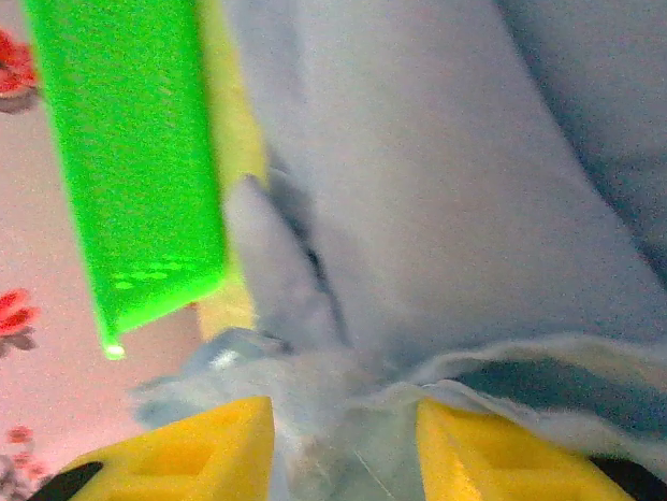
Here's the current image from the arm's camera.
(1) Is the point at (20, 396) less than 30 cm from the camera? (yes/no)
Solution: No
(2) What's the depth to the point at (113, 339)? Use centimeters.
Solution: About 27.8 cm
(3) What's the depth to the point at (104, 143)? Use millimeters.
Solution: About 252 mm
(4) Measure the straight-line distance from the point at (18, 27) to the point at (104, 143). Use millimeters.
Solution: About 318 mm
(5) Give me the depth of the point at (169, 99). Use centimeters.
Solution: About 27.9 cm
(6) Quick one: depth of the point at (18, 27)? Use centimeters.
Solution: About 43.8 cm
